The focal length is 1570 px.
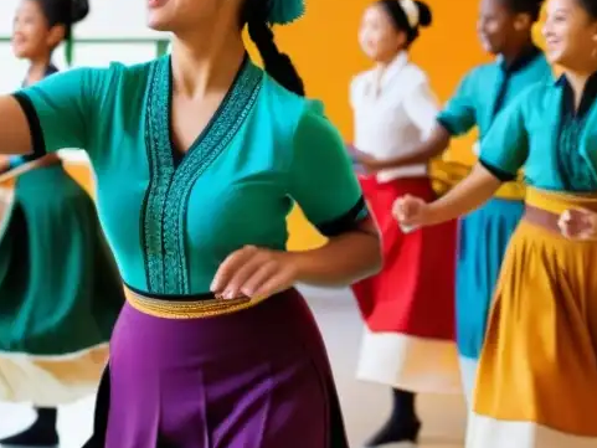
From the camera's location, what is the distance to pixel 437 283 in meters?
5.05

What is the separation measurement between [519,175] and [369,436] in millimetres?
1057

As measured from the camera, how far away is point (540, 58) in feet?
15.8

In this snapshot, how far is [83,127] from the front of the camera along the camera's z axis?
2.13 meters

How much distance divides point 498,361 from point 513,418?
15 centimetres

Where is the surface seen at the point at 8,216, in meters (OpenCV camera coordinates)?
(-0.92, -0.02, 4.95)

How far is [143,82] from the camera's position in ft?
7.10

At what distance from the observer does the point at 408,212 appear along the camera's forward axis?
3.34m

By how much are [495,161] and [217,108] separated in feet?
6.09

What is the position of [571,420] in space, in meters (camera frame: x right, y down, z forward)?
(0.65, 0.47, 3.86)

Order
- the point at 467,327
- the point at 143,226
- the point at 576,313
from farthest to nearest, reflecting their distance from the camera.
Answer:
the point at 467,327 → the point at 576,313 → the point at 143,226

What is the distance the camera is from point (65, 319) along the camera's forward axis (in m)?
4.86

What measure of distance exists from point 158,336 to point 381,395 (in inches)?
157

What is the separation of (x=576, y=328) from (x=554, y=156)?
1.37ft

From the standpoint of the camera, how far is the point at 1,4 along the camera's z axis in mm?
8423

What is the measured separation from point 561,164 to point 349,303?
4558mm

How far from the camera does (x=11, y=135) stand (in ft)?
6.70

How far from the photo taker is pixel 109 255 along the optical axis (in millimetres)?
4984

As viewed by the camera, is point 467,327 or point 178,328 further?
point 467,327

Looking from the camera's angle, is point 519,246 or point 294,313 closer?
point 294,313

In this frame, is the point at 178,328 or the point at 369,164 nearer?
the point at 178,328

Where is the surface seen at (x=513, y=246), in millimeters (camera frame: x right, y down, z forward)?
(538, 55, 4020)

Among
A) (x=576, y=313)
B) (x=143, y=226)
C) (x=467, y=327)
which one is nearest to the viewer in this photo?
(x=143, y=226)
